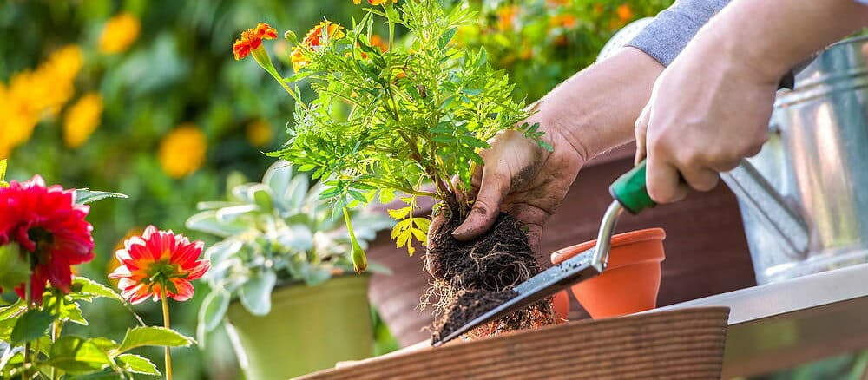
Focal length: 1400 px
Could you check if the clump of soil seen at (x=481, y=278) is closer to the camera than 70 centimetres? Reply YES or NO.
NO.

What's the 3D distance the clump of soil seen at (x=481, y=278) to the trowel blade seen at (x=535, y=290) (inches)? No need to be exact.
It's about 7 inches.

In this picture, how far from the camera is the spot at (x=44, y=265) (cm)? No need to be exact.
105 centimetres or so.

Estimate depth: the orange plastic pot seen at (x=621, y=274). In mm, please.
The orange plastic pot seen at (x=621, y=274) sits about 1216 millimetres away.

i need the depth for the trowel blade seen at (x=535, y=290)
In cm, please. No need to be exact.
100 centimetres from the camera.

